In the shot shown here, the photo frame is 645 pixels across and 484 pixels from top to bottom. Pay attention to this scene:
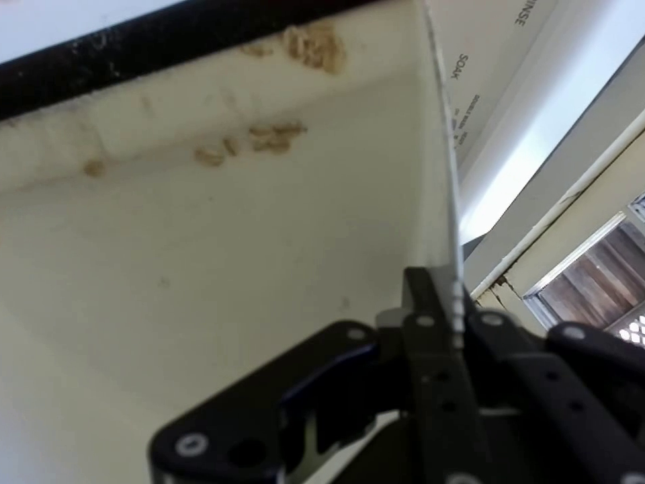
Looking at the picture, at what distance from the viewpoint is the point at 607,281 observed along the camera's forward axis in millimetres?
3697

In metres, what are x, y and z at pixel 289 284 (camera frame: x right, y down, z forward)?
(-0.014, 0.018, 0.207)

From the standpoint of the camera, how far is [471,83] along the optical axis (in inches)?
13.43

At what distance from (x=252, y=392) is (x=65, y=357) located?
0.16 meters

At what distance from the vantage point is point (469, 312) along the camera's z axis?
13.2cm

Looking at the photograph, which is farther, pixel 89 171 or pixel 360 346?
pixel 89 171

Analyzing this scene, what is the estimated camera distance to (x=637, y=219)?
0.57m

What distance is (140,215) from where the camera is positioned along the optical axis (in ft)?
0.68

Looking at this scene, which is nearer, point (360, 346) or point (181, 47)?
point (360, 346)

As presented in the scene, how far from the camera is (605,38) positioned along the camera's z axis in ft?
0.95

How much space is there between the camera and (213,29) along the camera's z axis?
0.588 ft

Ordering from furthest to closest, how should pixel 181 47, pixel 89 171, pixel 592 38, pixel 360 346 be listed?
pixel 592 38, pixel 89 171, pixel 181 47, pixel 360 346

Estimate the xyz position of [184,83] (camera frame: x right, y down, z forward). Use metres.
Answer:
(-0.052, -0.060, 0.189)

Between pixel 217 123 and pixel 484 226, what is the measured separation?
13.28 inches

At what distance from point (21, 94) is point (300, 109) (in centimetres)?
10.4

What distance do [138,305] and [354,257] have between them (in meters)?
0.10

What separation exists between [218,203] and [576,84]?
0.25 m

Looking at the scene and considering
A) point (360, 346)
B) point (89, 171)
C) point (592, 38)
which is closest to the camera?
point (360, 346)

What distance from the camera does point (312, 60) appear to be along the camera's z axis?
0.608 feet

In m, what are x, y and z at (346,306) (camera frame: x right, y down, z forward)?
(0.010, 0.027, 0.204)

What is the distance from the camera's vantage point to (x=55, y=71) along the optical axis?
185 millimetres

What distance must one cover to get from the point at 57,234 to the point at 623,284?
4.19 m
